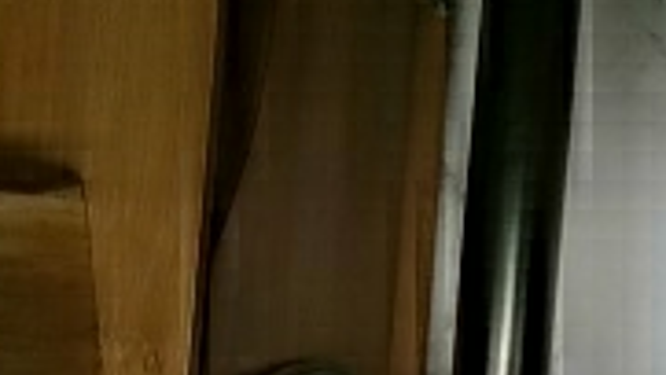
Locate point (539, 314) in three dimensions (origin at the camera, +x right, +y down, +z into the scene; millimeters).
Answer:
(43, 27, 234)

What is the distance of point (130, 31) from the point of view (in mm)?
222

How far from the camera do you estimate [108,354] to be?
22.0 centimetres

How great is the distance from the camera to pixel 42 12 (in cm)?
23.1

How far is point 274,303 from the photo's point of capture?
24.8 cm

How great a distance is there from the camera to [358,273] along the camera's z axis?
28.6 cm

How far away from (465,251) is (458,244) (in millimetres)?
83

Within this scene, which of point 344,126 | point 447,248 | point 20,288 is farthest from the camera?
point 447,248

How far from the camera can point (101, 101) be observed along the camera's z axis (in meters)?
0.224

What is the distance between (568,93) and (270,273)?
0.243 ft

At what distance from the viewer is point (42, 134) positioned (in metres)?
0.229

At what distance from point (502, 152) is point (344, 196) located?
5.4 centimetres

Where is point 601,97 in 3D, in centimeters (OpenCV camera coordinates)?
(7.4, -2.5, 31.1)

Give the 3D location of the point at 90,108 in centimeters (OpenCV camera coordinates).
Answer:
(-4.5, -1.5, 22.5)

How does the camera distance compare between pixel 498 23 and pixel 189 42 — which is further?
pixel 498 23

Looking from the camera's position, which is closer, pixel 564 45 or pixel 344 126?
pixel 564 45

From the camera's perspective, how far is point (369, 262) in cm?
29.2

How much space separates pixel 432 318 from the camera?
0.322 m

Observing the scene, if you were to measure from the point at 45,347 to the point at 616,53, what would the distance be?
0.577 ft

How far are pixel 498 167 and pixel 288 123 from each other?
0.154 ft

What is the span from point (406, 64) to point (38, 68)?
4.24 inches

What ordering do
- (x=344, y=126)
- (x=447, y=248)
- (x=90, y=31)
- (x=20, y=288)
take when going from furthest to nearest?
(x=447, y=248) > (x=344, y=126) > (x=90, y=31) > (x=20, y=288)

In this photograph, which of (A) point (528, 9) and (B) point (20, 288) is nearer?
(B) point (20, 288)
